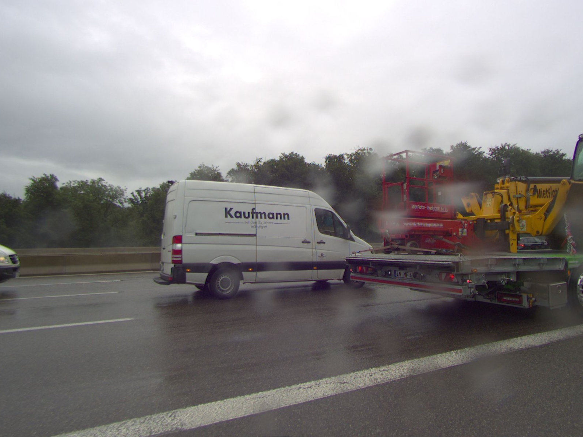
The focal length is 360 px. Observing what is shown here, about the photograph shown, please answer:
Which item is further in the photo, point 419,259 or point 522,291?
point 522,291

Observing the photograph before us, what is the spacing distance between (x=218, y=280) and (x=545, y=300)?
20.3 feet

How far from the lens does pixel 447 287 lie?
15.7 ft

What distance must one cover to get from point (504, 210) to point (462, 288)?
1.55 m

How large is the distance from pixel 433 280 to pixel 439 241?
5.50 ft

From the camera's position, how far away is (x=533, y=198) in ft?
25.2

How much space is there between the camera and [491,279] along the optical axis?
5.18 metres

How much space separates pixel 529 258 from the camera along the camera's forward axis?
5.53 m

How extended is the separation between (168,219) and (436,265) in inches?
209

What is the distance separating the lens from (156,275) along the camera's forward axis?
747 centimetres

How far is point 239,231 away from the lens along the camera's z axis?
325 inches

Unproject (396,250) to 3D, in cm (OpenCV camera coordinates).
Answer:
(174, 51, 598)

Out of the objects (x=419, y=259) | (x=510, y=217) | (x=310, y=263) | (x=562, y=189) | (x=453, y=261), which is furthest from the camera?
(x=310, y=263)

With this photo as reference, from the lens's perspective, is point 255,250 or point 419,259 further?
point 255,250

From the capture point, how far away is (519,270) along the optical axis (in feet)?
17.6

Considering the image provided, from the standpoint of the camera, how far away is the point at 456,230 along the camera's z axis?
6.66m

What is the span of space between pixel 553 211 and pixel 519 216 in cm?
56

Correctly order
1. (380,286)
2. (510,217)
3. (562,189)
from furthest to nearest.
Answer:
(510,217)
(562,189)
(380,286)

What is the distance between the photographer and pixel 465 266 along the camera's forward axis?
4998 mm

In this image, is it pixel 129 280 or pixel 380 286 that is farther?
pixel 129 280

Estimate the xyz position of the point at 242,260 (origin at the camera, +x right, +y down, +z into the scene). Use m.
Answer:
(-1.13, 0.93, 8.21)

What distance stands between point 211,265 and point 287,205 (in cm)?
239

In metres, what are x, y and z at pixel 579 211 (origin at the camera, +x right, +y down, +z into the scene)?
(5.26, -0.12, 6.65)
